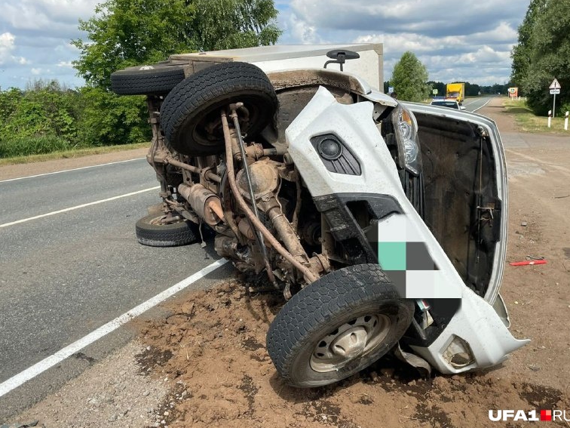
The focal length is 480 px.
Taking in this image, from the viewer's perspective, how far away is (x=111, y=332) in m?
3.82

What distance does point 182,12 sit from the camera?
24.9m

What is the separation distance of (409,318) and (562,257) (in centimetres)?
353

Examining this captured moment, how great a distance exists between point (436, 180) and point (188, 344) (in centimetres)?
216

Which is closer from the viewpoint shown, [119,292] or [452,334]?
[452,334]

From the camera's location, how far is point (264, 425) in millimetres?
2650

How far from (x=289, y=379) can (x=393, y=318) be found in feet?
2.16

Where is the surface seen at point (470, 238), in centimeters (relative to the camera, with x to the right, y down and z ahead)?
(127, 16, 330)

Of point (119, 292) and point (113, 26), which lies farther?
point (113, 26)

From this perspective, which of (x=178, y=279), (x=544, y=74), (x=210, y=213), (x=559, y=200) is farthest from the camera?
(x=544, y=74)

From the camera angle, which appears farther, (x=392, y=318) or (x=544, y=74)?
(x=544, y=74)

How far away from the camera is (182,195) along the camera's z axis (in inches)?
192

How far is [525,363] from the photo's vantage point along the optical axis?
3.31m

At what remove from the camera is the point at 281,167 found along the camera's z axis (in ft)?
10.9

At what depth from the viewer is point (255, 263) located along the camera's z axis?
3682mm

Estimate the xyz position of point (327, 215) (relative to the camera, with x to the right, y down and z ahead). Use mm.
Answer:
(246, 9, 2793)

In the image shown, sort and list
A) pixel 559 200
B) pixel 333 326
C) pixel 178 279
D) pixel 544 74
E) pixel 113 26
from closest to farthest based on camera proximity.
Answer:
pixel 333 326 < pixel 178 279 < pixel 559 200 < pixel 113 26 < pixel 544 74

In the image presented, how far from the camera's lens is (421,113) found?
143 inches

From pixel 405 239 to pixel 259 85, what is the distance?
58.0 inches

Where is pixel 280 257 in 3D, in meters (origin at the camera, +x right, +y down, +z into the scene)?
(-0.03, 0.29, 3.25)

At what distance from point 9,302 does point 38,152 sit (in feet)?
52.7

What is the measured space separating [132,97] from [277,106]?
21.8 metres

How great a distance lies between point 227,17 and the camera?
93.8ft
